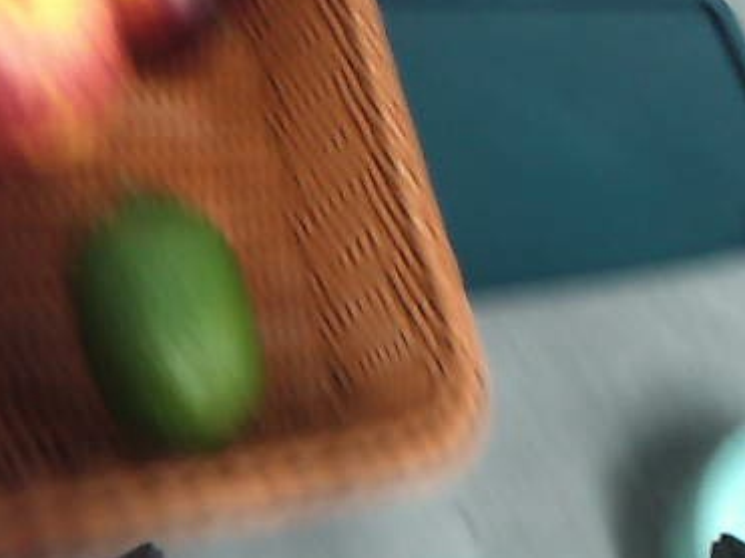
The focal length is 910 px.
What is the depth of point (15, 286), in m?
0.307
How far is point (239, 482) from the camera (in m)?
0.261
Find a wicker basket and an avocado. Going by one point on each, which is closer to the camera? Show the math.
Wicker basket: at (384, 263), depth ~ 32.1 cm
Avocado: at (167, 320), depth ~ 27.0 cm
Comparison: 27.0 < 32.1
Closer: avocado
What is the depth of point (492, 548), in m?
0.346
